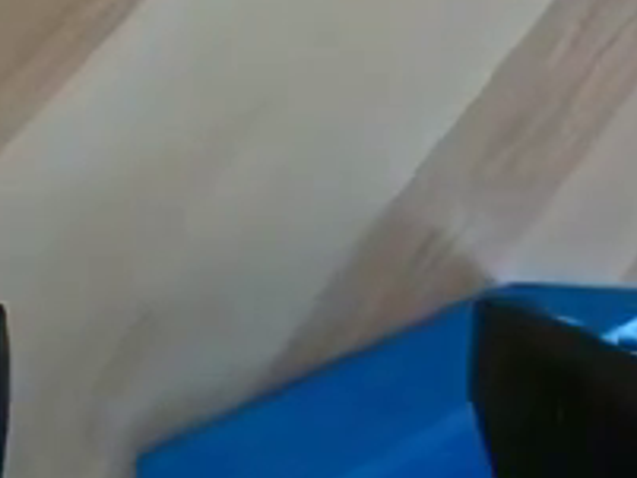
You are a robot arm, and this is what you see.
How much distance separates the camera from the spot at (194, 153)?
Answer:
239 millimetres
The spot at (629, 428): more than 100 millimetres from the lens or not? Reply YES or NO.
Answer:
NO
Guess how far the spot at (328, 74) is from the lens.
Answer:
258 millimetres
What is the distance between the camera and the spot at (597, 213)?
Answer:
333 millimetres
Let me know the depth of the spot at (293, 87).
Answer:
252 millimetres
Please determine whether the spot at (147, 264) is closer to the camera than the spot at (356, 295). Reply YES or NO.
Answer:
YES
